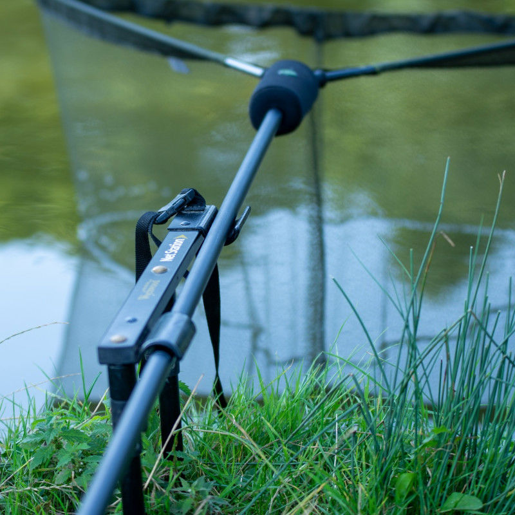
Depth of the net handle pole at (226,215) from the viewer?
About 108.8 centimetres

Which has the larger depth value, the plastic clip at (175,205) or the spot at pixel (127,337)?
The plastic clip at (175,205)

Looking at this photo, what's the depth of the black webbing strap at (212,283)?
About 115.6 centimetres

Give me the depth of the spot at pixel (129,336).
About 87.1 centimetres

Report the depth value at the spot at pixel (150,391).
About 80.7 centimetres

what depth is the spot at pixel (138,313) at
About 89.8 centimetres

